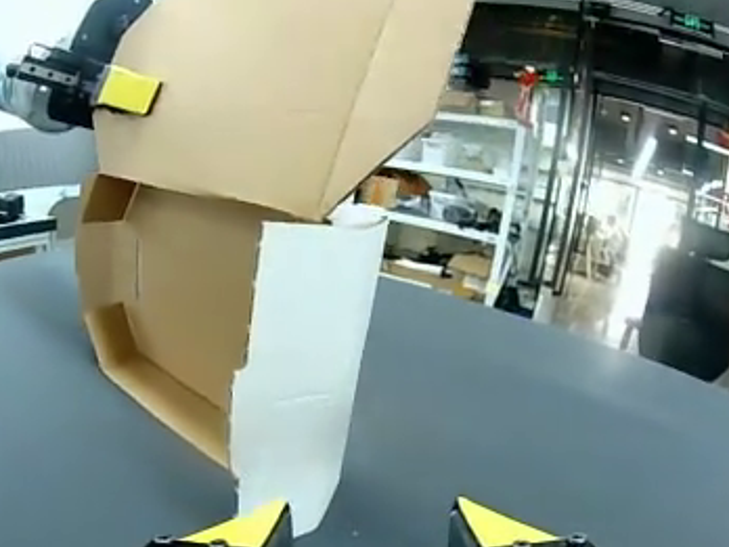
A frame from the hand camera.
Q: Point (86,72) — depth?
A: 23.4 cm
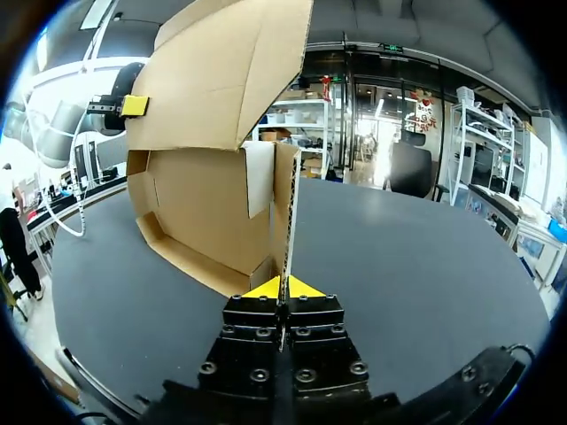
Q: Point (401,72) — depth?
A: 209.3 cm
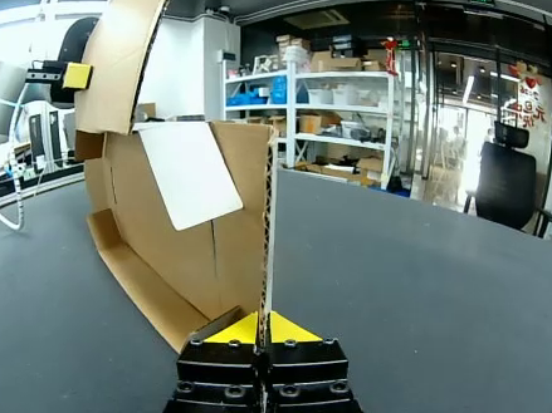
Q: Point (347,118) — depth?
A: 276.2 cm
